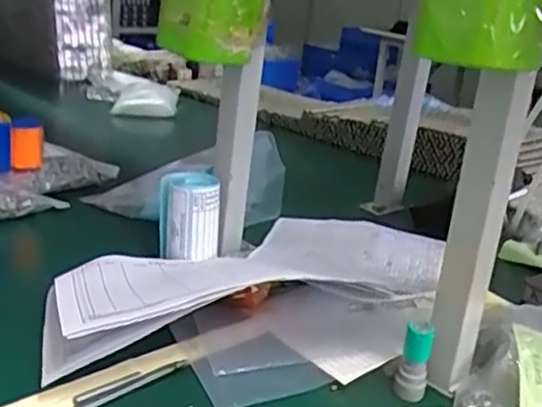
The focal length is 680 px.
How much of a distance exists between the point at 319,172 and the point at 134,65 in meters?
0.850

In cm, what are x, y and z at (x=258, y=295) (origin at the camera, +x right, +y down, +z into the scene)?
(-1.2, 9.3, 69.8)

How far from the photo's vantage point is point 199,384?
1.807 feet

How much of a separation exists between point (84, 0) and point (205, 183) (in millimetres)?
1325

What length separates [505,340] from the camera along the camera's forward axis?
0.602 meters

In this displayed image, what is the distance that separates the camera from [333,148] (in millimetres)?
1391

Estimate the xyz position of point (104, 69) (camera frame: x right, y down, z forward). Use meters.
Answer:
(-0.470, -0.380, 1.889)

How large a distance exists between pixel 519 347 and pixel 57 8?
1.595 metres

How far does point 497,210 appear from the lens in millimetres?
540

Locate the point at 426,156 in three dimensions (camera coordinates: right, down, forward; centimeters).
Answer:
(28.6, -8.7, 124.9)

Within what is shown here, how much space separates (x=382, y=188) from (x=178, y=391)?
22.36 inches

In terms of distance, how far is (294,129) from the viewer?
1496 millimetres

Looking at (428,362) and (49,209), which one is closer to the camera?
(428,362)

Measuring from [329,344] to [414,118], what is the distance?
44.3cm

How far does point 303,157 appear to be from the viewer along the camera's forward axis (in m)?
1.453

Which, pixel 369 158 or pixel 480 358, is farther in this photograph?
pixel 369 158

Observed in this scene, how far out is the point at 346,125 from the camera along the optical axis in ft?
4.469

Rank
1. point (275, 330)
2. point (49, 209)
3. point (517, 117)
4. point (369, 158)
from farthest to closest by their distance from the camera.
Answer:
point (369, 158)
point (49, 209)
point (275, 330)
point (517, 117)

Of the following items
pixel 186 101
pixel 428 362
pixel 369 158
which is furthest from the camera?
pixel 186 101

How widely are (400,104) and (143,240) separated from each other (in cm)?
41.6

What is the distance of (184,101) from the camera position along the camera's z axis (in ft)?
5.715

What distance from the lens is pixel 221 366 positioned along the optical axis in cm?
57.7

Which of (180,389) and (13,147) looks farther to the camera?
(13,147)
